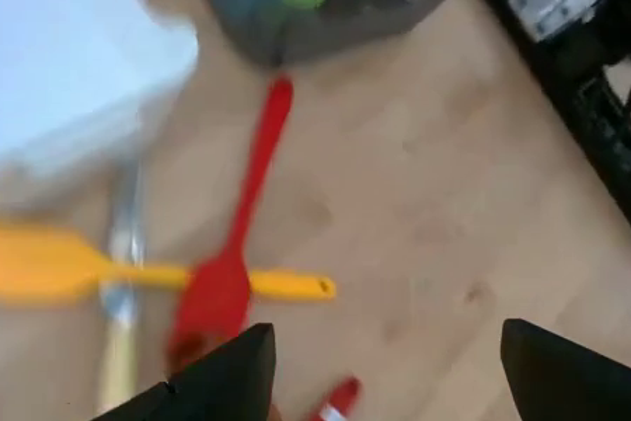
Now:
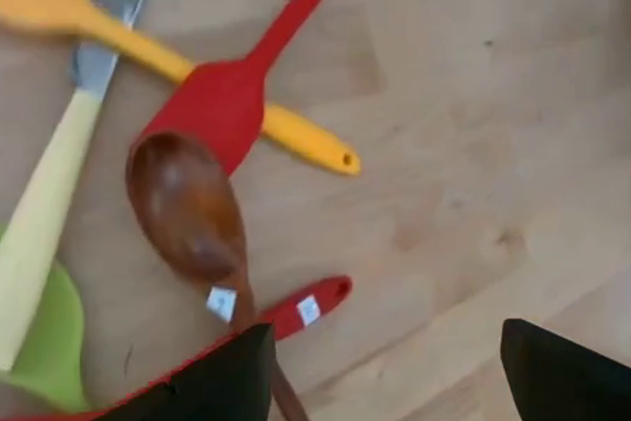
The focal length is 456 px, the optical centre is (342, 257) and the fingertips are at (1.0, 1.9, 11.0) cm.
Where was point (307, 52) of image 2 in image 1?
[267, 219]
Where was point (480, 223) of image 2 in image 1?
[448, 292]
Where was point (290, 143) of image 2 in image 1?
[276, 294]
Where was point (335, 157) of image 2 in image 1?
[314, 289]
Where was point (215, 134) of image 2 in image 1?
[220, 317]
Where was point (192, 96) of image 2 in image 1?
[198, 295]
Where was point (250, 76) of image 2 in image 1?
[232, 259]
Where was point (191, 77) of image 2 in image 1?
[193, 282]
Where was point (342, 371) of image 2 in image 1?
out of view
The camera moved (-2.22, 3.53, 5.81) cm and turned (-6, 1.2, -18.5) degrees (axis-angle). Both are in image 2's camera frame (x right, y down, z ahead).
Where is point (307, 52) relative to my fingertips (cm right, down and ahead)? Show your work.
In image 1: (267, 219)
Lens distortion: small
Without the rotation = (267, 219) rotated by (6, -1.2, 18.5) degrees = (280, 147)
Disparity in y = 147 - 52 = 95 px
Pixels from centre = 147 - 257 = -110 px
Depth = (focal length × move down - pixels from centre × move ahead) / disparity = (456 × 3.53 - (-110) × 5.81) / 95 = (1609.68 - (-639.1)) / 95 = 2248.78 / 95 = 23.7 cm
Right of the camera = (x - centre x) × depth / focal length = (307 - 342) × 23.7 / 456 = -1.8 cm
Down from the camera = (y - centre y) × depth / focal length = (52 - 257) × 23.7 / 456 = -10.7 cm
From the fingertips = (right, down, depth) - fingertips = (-1.8, -10.7, 23.7) - (1.0, 1.9, 11.0) = (-2.8, -12.6, 12.7) cm
Between the fingers? no
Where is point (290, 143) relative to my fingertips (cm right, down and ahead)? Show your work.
In image 1: (276, 294)
Lens distortion: small
Without the rotation = (276, 294) rotated by (6, -1.2, 18.5) degrees = (266, 223)
Disparity in y = 223 - 143 = 80 px
Pixels from centre = 223 - 257 = -34 px
Depth = (focal length × move down - pixels from centre × move ahead) / disparity = (456 × 3.53 - (-34) × 5.81) / 80 = (1609.68 - (-197.54)) / 80 = 1807.22 / 80 = 22.6 cm
Right of the camera = (x - centre x) × depth / focal length = (290 - 342) × 22.6 / 456 = -2.6 cm
Down from the camera = (y - centre y) × depth / focal length = (143 - 257) × 22.6 / 456 = -5.7 cm
From the fingertips = (right, down, depth) - fingertips = (-2.6, -5.7, 22.6) - (1.0, 1.9, 11.0) = (-3.6, -7.6, 11.6) cm
Between the fingers? no
